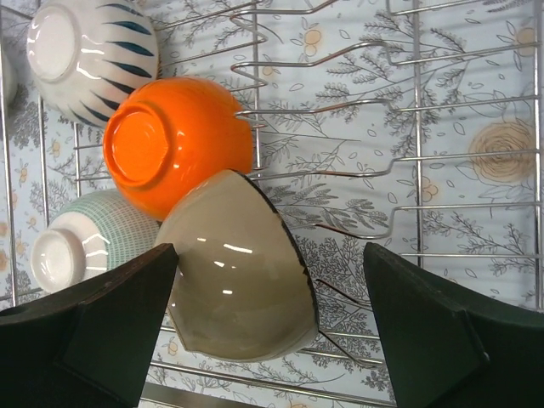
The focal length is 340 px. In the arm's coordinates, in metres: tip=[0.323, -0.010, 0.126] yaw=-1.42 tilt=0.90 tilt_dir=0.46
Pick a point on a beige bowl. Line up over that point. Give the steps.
Beige bowl: pixel (242, 305)
Spot straight below the gripper: (269, 250)
Offset right in the picture ≈ -0.007 m
Offset up in the picture ≈ -0.022 m
Picture right, in the arm's axes = (cos(yaw), sin(yaw)) = (cos(-1.42), sin(-1.42)) = (0.150, -0.989)
Picture up, in the arm's axes = (-sin(yaw), cos(yaw)) = (0.989, 0.150)
Move = offset right × picture right + offset up × picture up = -0.007 × (0.150, -0.989) + (-0.022) × (0.989, 0.150) = (-0.023, 0.004) m
New position = tip + move = (0.323, -0.010) + (-0.023, 0.004) = (0.300, -0.006) m
Distance to move = √((-0.023)² + 0.004²) = 0.023 m
Lined up already (within 0.02 m)? 0.023 ≥ 0.02, so no
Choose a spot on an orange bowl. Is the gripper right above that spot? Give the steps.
Orange bowl: pixel (176, 133)
Spot straight below the gripper: (269, 250)
Offset right in the picture ≈ -0.075 m
Offset up in the picture ≈ 0.063 m
Picture right, in the arm's axes = (cos(yaw), sin(yaw)) = (cos(-1.42), sin(-1.42)) = (0.150, -0.989)
Picture up, in the arm's axes = (-sin(yaw), cos(yaw)) = (0.989, 0.150)
Move = offset right × picture right + offset up × picture up = -0.075 × (0.150, -0.989) + 0.063 × (0.989, 0.150) = (0.051, 0.084) m
New position = tip + move = (0.323, -0.010) + (0.051, 0.084) = (0.374, 0.074) m
Distance to move = √(0.051² + 0.084²) = 0.098 m
Lined up (within 0.02 m)? 0.098 ≥ 0.02, so no
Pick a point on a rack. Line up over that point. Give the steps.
Rack: pixel (244, 14)
Spot straight below the gripper: (269, 250)
Offset right in the picture ≈ -0.067 m
Offset up in the picture ≈ 0.175 m
Picture right, in the arm's axes = (cos(yaw), sin(yaw)) = (cos(-1.42), sin(-1.42)) = (0.150, -0.989)
Picture up, in the arm's axes = (-sin(yaw), cos(yaw)) = (0.989, 0.150)
Move = offset right × picture right + offset up × picture up = -0.067 × (0.150, -0.989) + 0.175 × (0.989, 0.150) = (0.163, 0.093) m
New position = tip + move = (0.323, -0.010) + (0.163, 0.093) = (0.486, 0.083) m
Distance to move = √(0.163² + 0.093²) = 0.188 m
Lined up already (within 0.02 m)? 0.188 ≥ 0.02, so no
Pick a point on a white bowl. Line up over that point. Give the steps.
White bowl: pixel (93, 48)
Spot straight below the gripper: (269, 250)
Offset right in the picture ≈ -0.151 m
Offset up in the picture ≈ 0.130 m
Picture right, in the arm's axes = (cos(yaw), sin(yaw)) = (cos(-1.42), sin(-1.42)) = (0.150, -0.989)
Picture up, in the arm's axes = (-sin(yaw), cos(yaw)) = (0.989, 0.150)
Move = offset right × picture right + offset up × picture up = -0.151 × (0.150, -0.989) + 0.130 × (0.989, 0.150) = (0.106, 0.169) m
New position = tip + move = (0.323, -0.010) + (0.106, 0.169) = (0.429, 0.159) m
Distance to move = √(0.106² + 0.169²) = 0.199 m
Lined up already (within 0.02 m)? 0.199 ≥ 0.02, so no
